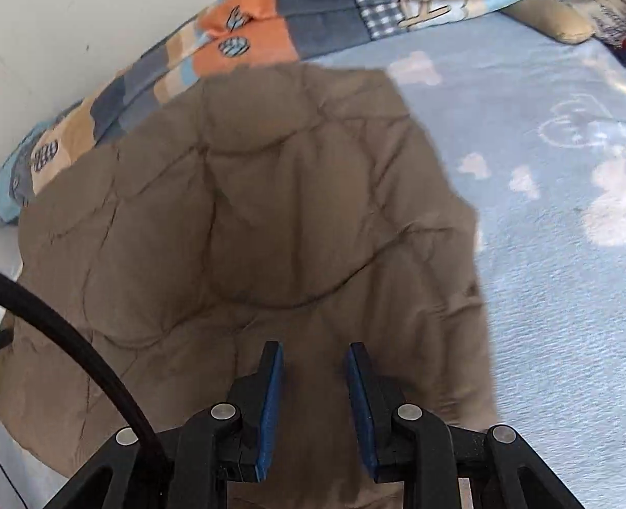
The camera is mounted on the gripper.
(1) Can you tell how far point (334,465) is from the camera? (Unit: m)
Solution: The camera is 0.095 m from point (334,465).
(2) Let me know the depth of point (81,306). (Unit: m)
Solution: 0.170 m.
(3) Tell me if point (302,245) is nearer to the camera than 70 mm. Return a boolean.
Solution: false
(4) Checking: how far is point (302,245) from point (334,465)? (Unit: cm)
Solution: I get 9.9 cm.
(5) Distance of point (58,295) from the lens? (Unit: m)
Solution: Roughly 0.180 m from the viewpoint.
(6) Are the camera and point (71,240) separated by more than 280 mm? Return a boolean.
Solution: false
